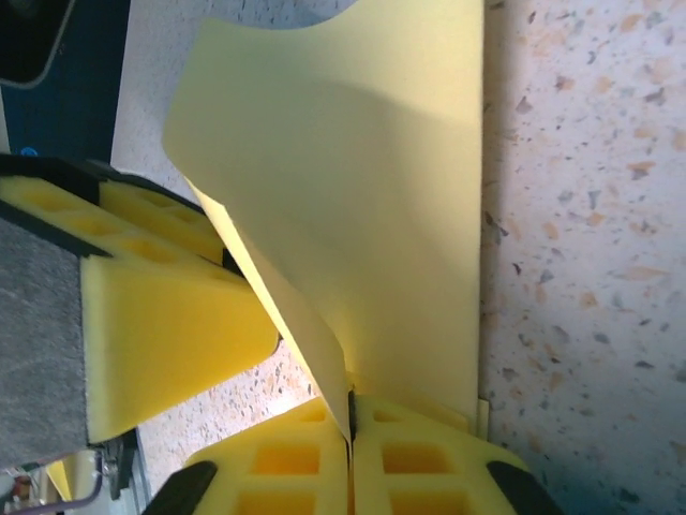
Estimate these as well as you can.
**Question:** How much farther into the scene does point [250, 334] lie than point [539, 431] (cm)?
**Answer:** Approx. 2.1 cm.

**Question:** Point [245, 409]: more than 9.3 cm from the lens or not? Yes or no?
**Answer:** Yes.

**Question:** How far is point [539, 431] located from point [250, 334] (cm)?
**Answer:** Approx. 5.9 cm.

